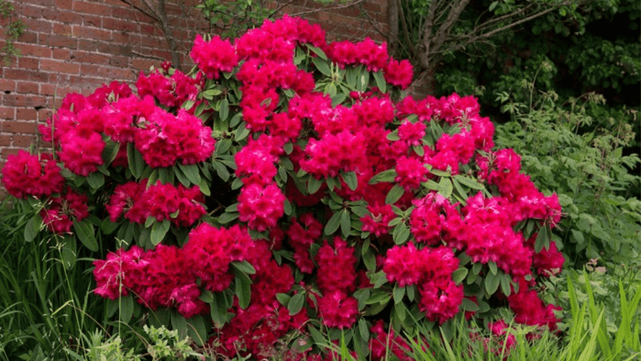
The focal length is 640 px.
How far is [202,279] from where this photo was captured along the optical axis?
2326 millimetres

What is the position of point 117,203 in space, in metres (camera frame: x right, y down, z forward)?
(-0.80, 0.09, 2.51)

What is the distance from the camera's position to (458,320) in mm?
2561

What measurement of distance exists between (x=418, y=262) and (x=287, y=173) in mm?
699

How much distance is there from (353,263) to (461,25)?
3.52 m

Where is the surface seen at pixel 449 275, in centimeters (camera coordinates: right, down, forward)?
(48, 35, 237)

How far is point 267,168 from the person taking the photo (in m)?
2.37

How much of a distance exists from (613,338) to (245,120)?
1.71m

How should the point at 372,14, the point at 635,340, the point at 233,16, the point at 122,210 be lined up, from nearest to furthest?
the point at 635,340 → the point at 122,210 → the point at 233,16 → the point at 372,14

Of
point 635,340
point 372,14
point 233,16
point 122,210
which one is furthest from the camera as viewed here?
point 372,14

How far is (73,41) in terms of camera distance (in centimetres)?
397

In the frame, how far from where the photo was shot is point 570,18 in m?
5.07

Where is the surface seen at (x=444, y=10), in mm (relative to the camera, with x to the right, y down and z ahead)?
(865, -1184, 4445)

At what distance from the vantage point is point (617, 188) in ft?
13.2

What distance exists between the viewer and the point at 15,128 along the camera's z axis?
384 cm

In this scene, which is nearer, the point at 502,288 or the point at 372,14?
the point at 502,288

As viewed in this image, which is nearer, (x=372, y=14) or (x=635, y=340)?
(x=635, y=340)

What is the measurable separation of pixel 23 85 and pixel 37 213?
166 centimetres

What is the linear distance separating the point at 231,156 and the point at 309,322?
2.46 feet

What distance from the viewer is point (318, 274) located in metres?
2.62

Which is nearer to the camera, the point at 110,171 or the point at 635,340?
the point at 635,340

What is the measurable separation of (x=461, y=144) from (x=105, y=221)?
1501 mm

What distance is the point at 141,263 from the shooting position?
7.48ft
